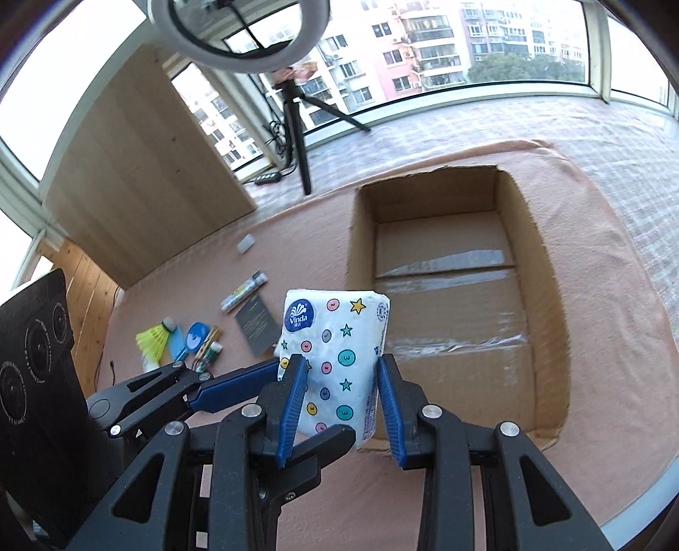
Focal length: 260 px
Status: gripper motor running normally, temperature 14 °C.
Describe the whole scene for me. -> A black gripper with blue pads holds a white Vinda tissue pack beside an open, empty cardboard box on a pink cloth. Several small items, including a shuttlecock with a yellow-green skirt, lie to the left. Behind them are a ring light on a tripod and large windows looking out on apartment buildings.
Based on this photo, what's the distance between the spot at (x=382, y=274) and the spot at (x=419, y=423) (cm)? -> 21.6
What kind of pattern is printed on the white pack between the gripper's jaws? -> It has colorful stars and round smiley faces.
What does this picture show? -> It shows a gripper holding a small printed tissue pack next to an open cardboard box in a room with wide windows.
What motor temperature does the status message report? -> 14 °C
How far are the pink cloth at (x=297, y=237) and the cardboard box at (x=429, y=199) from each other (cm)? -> 19.0
